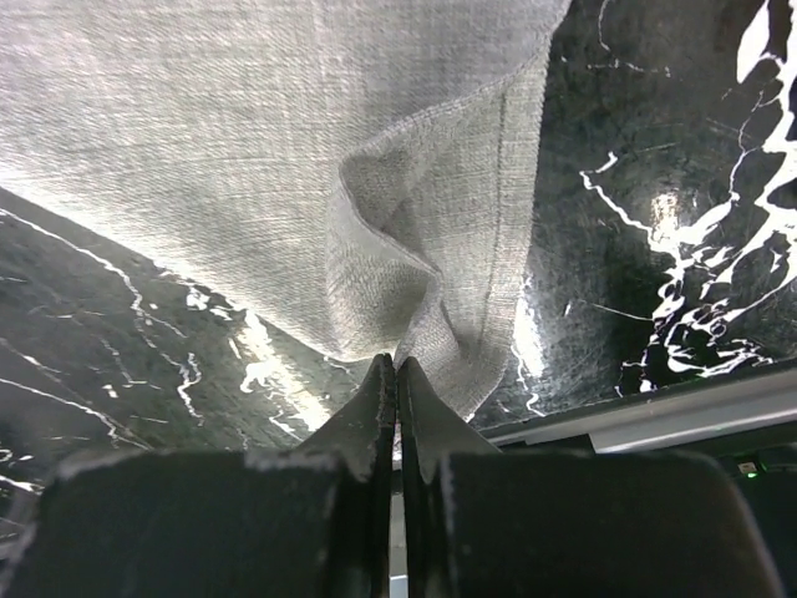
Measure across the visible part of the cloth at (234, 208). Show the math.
Physical span ~ 13.5 cm
Endpoints: (45, 208), (531, 208)
Span in the image = 531 - 45 = 486 px
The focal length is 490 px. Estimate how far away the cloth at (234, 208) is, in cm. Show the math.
Depth = focal length * physical span / span in the image = 490 * 13.5 / 486 = 13.6 cm
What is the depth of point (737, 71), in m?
0.12
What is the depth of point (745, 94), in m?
0.12
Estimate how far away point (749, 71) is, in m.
0.12
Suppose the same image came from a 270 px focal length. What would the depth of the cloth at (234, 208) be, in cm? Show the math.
Depth = focal length * physical span / span in the image = 270 * 13.5 / 486 = 7.5 cm
